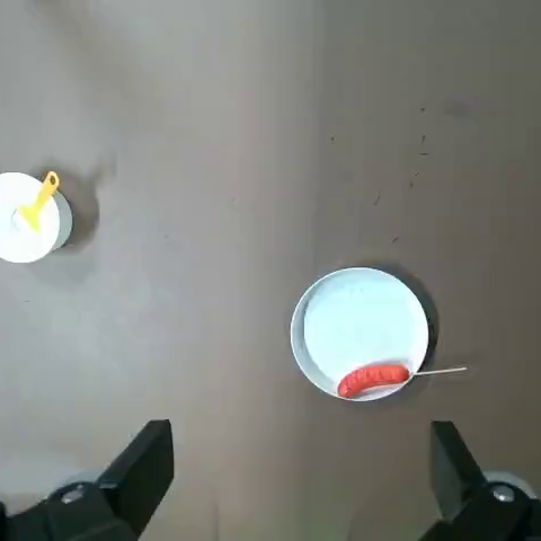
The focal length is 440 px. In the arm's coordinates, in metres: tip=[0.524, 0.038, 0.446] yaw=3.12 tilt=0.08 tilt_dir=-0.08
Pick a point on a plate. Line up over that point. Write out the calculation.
Plate: pixel (360, 322)
Where the gripper would land: (348, 276)
Error right in the image: about 0.015 m
Error up in the image: about -0.064 m
Image right, in the arm's axes = (cos(yaw), sin(yaw)) = (cos(3.12), sin(3.12)) = (-1.000, 0.022)
Image up, in the arm's axes = (-sin(yaw), cos(yaw)) = (-0.022, -1.000)
Move = error right * image right + error up * image up = 0.015 * (-1.000, 0.022) + (-0.064) * (-0.022, -1.000) = (-0.014, 0.064) m
Goal = tip + move = (0.524, 0.038) + (-0.014, 0.064) = (0.510, 0.102) m
Length of the move = sqrt((-0.014)^2 + 0.064^2) = 0.066 m
Lined up to begin with (within 0.02 m)? 0.066 >= 0.02, so no
